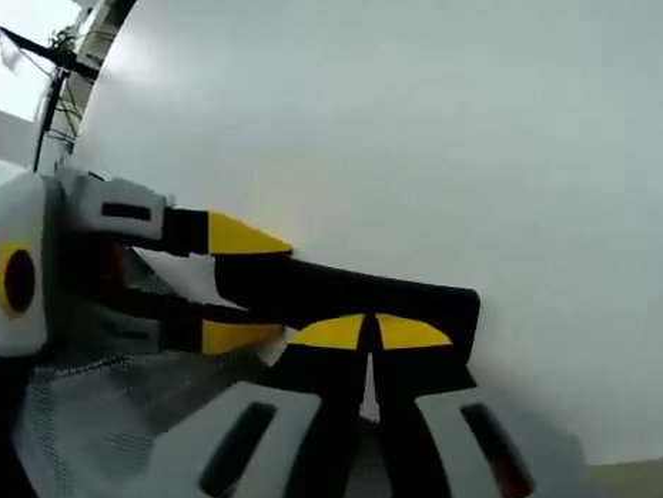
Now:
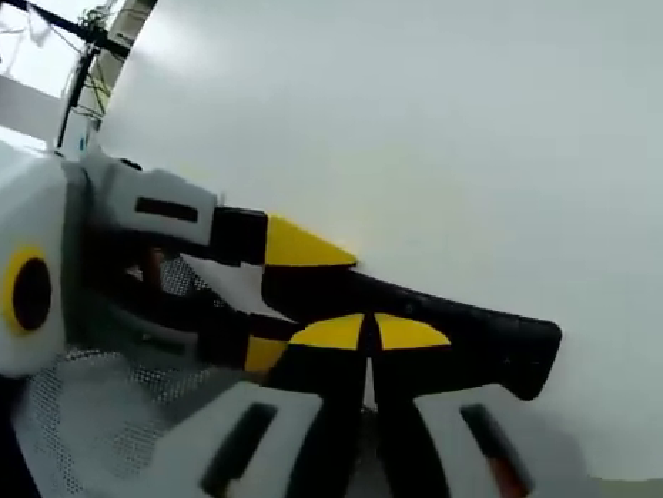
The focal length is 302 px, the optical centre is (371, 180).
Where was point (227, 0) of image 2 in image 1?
[187, 16]
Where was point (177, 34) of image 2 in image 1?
[142, 51]
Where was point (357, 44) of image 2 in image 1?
[297, 51]
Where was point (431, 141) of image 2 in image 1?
[360, 134]
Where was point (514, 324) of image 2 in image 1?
[444, 299]
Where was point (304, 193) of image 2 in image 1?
[253, 190]
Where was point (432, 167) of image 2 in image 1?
[362, 157]
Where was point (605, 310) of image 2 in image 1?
[543, 284]
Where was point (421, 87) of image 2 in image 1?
[352, 86]
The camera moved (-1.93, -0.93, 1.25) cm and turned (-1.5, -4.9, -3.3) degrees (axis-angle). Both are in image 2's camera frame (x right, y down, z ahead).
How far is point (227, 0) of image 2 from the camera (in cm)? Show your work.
In image 1: (187, 16)
Lens distortion: too large to triangulate
Depth ~ 28.2 cm
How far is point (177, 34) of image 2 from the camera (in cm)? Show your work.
In image 1: (142, 51)
Lens distortion: too large to triangulate
Depth ~ 33.7 cm
